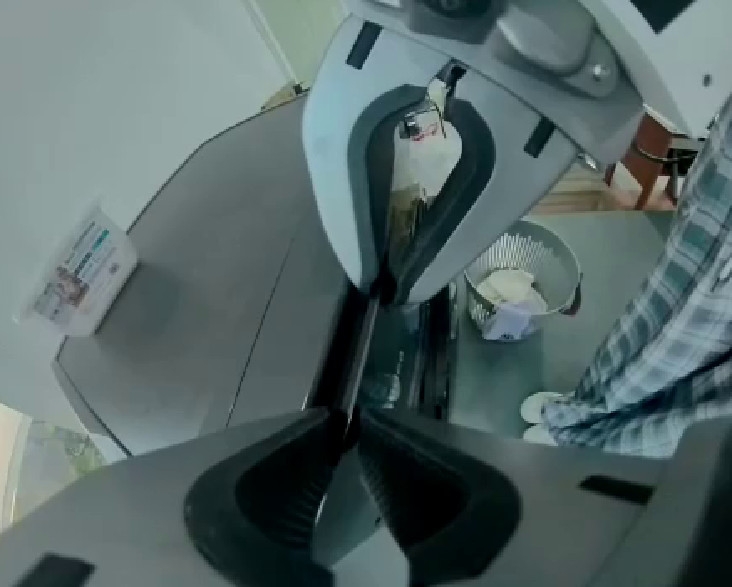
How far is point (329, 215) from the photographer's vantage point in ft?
0.36

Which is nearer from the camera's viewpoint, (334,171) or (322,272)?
(334,171)

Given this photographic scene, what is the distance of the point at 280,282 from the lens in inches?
6.01

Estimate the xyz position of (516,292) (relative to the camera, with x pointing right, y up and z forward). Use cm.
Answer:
(55.5, 0.0, 86.8)

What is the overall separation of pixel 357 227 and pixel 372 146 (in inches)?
1.38

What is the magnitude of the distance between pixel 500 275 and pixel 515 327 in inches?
11.31

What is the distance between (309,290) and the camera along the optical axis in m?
0.14

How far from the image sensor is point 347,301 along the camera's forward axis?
5.35 inches

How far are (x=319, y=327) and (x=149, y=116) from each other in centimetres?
115.3

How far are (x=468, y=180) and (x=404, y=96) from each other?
4.1cm

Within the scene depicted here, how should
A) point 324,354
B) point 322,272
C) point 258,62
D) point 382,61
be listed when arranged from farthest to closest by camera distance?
1. point 258,62
2. point 322,272
3. point 324,354
4. point 382,61

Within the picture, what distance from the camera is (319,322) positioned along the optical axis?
5.28 inches

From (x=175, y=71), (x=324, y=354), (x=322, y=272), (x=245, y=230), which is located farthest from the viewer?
(x=175, y=71)

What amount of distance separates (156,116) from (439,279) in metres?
1.20

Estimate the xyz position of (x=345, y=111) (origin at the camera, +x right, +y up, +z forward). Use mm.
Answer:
(-6, 67, 80)

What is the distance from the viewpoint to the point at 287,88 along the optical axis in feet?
4.87

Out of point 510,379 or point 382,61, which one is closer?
point 382,61

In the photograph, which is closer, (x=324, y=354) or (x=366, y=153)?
(x=366, y=153)

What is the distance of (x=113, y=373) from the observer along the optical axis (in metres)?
0.17

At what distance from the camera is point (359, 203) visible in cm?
10.4

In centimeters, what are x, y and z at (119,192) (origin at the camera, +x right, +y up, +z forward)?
(-80.5, 33.3, 57.2)

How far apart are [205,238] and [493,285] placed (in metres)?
0.96

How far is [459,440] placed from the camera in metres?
0.07
